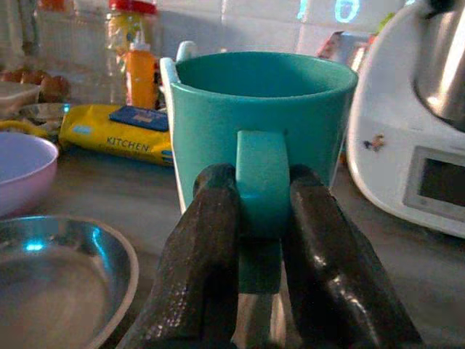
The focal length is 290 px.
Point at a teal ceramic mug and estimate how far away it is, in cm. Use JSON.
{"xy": [264, 113], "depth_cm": 9.2}
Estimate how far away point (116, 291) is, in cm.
20.0
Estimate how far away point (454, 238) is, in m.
0.33
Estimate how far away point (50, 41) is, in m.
0.72
